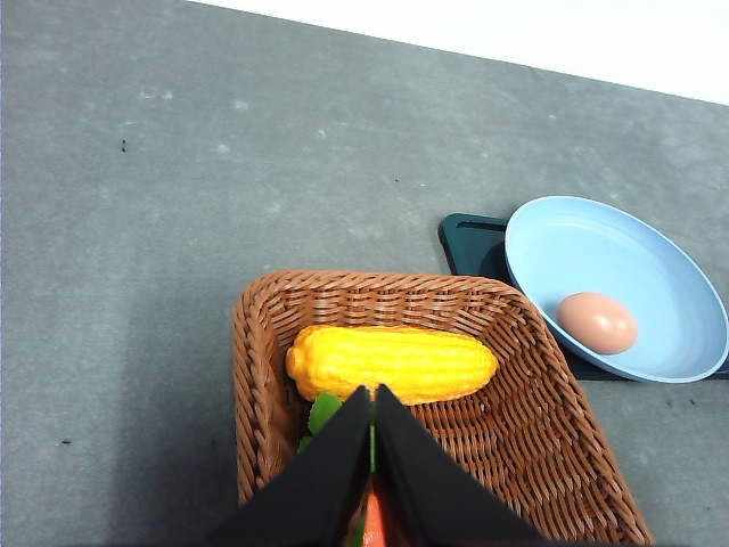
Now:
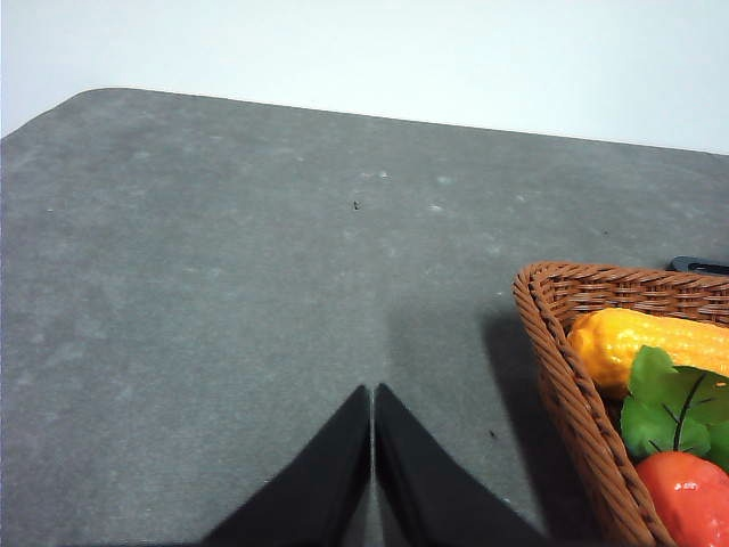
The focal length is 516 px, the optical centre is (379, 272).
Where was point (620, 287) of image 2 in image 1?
[351, 294]
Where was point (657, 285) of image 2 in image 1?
[388, 289]
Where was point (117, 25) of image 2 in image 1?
out of view
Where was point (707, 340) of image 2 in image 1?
[405, 355]
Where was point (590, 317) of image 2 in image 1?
[305, 338]
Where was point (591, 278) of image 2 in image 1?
[324, 287]
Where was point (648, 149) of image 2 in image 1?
[474, 62]
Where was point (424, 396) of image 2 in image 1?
[153, 405]
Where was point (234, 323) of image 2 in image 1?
out of view
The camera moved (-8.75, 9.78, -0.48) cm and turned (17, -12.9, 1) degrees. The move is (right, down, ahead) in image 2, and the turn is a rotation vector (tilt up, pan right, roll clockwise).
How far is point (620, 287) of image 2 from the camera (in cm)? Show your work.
In image 1: (351, 294)
Lens distortion: small
Without the rotation = (351, 294) rotated by (-17, 12.9, -1) degrees = (473, 456)
Disparity in y = 456 - 287 = 169 px
Pixels from centre = 456 - 272 = 184 px
Depth = (focal length * move down - pixels from centre * move ahead) / disparity = (516 * 9.78 - 184 * (-0.48)) / 169 = (5046.48 - (-88.32)) / 169 = 5134.8 / 169 = 30.4 cm
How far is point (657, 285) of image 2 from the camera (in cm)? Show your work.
In image 1: (388, 289)
Lens distortion: small
Without the rotation = (388, 289) rotated by (-17, 12.9, -1) degrees = (513, 451)
Disparity in y = 451 - 285 = 166 px
Pixels from centre = 451 - 272 = 179 px
Depth = (focal length * move down - pixels from centre * move ahead) / disparity = (516 * 9.78 - 179 * (-0.48)) / 166 = (5046.48 - (-85.92)) / 166 = 5132.4 / 166 = 30.9 cm
